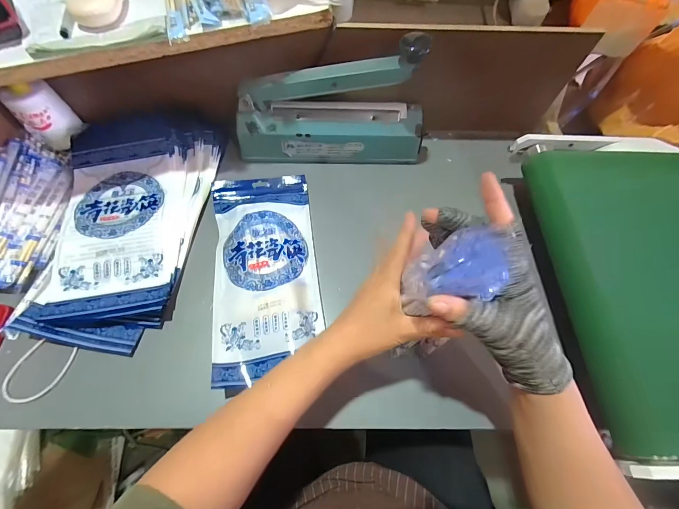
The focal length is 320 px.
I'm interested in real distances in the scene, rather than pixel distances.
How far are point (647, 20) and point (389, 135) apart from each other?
36.4 cm

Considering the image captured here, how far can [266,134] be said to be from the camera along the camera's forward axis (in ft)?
1.663

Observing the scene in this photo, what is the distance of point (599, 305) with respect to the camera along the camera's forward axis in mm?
625

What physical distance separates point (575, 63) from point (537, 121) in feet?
0.346

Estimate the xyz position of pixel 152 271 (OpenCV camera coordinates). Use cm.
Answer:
(-26.3, 2.4, 44.4)

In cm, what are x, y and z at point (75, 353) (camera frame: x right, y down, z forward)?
(-34.0, 12.7, 40.8)

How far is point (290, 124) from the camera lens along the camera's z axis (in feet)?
1.657

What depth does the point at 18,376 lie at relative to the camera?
397 mm

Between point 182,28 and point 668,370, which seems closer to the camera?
point 182,28

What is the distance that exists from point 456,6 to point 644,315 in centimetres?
61.4

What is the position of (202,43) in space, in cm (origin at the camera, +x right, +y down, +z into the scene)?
(-17.2, -26.3, 39.6)

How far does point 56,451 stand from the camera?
0.585 m

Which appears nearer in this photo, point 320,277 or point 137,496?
point 137,496

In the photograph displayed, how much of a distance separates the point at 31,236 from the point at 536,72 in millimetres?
834

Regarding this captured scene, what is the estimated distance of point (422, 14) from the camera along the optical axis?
525 mm

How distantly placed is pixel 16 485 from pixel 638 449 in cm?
107.2

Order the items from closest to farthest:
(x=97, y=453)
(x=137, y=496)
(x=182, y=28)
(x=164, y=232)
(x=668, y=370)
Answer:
(x=137, y=496)
(x=182, y=28)
(x=164, y=232)
(x=668, y=370)
(x=97, y=453)

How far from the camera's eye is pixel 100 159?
515mm

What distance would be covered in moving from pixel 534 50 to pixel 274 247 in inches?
20.58

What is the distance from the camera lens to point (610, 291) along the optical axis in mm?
611

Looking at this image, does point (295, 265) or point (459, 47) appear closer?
point (295, 265)

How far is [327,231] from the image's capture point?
0.583 meters

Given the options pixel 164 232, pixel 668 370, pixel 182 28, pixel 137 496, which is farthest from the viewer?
pixel 668 370
